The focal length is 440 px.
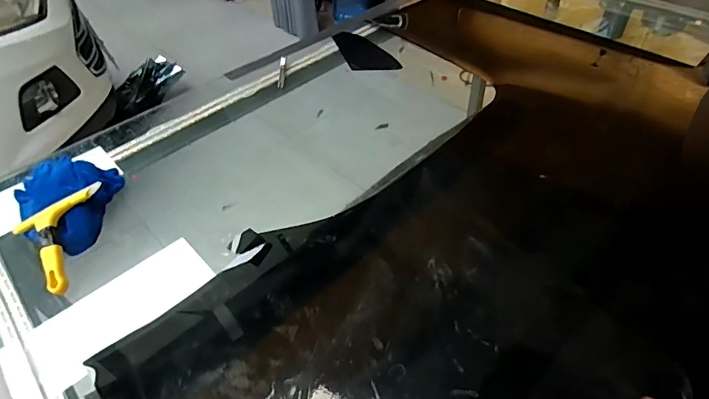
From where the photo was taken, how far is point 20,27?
142.2 cm

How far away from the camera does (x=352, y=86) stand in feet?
7.864

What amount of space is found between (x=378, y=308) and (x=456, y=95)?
5.640ft

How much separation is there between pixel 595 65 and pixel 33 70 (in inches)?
90.61

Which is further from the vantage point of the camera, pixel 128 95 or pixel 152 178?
pixel 128 95

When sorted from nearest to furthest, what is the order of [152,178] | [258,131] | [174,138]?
[174,138]
[152,178]
[258,131]

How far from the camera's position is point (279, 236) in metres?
1.733

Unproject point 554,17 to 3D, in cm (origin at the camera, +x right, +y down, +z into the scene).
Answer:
(94.9, -86.6, 210.0)

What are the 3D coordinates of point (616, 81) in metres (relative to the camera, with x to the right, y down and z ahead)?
(1.232, -0.552, 2.078)

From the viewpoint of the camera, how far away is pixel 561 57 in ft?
7.150

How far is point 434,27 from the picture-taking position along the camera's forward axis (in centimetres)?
223.9

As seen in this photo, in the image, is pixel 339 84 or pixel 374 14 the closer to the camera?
pixel 374 14

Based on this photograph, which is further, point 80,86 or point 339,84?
point 339,84

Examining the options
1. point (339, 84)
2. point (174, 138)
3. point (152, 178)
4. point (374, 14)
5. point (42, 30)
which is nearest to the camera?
point (174, 138)

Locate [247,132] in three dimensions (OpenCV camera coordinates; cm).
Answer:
(-51.4, -31.9, 211.6)

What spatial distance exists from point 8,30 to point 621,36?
7.867 ft

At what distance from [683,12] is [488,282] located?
165.0 centimetres

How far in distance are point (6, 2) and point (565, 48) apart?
225.6 cm

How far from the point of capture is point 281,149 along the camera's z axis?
2182mm

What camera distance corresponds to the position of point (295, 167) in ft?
7.246

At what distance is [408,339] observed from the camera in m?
0.947

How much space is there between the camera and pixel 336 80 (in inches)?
92.92

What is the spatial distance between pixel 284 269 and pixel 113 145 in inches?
18.23
